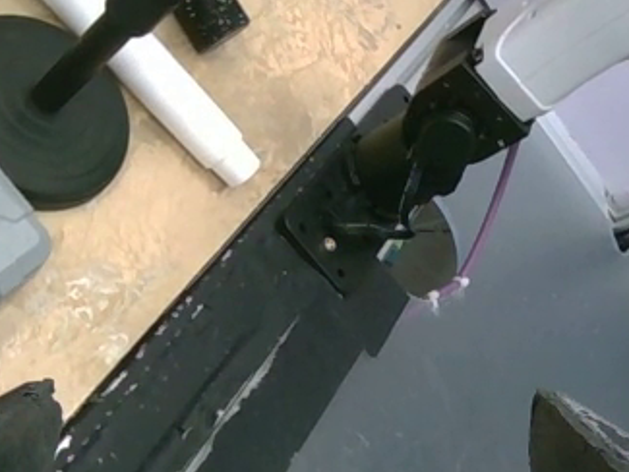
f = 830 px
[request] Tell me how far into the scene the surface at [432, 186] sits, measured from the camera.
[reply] 54.5 centimetres
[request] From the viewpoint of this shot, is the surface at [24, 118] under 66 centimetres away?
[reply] Yes
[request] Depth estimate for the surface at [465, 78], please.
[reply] 49.1 centimetres
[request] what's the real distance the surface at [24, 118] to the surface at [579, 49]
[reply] 30.1 centimetres
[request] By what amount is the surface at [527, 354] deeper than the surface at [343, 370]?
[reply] 13.7 centimetres
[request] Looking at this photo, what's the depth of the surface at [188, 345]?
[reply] 46.8 centimetres
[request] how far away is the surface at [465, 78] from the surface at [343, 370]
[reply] 19.7 centimetres
